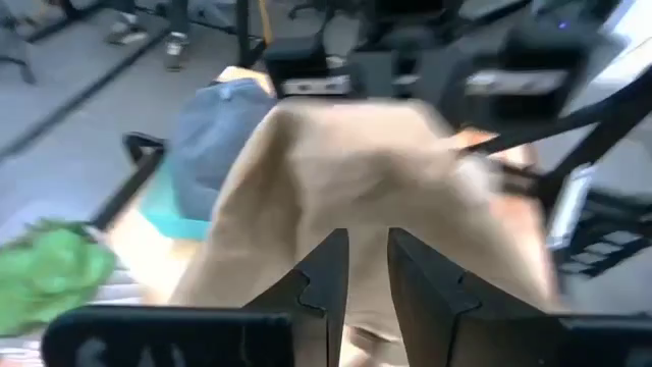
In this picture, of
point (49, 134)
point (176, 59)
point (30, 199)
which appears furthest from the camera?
point (176, 59)

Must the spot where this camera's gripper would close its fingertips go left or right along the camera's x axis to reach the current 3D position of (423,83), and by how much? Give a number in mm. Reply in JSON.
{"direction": "right", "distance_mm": 45}

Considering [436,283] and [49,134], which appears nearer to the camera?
[436,283]

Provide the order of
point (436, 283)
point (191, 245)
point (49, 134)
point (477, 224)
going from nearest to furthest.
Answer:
point (436, 283) → point (477, 224) → point (191, 245) → point (49, 134)

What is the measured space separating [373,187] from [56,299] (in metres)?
0.337

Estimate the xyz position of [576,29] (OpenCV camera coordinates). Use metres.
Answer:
(0.135, -0.086, 0.178)

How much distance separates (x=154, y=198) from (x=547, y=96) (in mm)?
538

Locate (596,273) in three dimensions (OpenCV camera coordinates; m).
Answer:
(0.627, 0.203, 0.765)

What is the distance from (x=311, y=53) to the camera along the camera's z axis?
221mm

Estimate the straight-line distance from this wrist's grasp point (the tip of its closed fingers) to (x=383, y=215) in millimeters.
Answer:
13

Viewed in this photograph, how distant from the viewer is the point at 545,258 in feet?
1.927

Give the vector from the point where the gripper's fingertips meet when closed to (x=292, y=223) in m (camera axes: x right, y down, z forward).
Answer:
(-0.023, -0.006, 0.013)

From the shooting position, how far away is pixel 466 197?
109 millimetres

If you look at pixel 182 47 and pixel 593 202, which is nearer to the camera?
pixel 593 202

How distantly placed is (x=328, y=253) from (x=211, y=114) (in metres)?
0.421

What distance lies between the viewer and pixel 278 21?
2979 mm

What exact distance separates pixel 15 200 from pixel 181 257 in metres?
1.520

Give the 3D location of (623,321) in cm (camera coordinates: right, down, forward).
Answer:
(3.0, 1.4, 3.4)

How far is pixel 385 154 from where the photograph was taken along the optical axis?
0.343 ft

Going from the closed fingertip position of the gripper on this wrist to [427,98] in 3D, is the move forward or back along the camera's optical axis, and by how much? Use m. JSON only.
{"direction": "forward", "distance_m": 0.083}

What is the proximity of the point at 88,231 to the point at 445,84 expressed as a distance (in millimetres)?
386

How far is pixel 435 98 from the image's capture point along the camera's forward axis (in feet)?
0.625

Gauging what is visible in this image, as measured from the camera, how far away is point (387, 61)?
20.0 cm

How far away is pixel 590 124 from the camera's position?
0.541 m

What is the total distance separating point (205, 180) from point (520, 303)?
0.473 metres

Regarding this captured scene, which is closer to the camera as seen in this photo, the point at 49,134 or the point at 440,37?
the point at 440,37

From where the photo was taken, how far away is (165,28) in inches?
104.18
